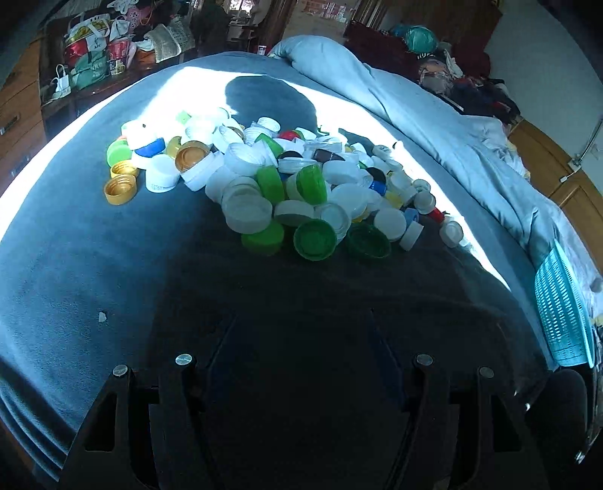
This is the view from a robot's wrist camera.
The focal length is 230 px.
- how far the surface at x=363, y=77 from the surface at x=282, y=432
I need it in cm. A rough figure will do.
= 92
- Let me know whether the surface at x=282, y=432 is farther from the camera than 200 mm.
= Nope
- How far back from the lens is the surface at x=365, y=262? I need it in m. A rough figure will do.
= 0.18
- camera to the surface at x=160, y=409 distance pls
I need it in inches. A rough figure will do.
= 2
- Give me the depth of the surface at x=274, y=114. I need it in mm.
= 333
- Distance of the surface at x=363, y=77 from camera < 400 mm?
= Nope
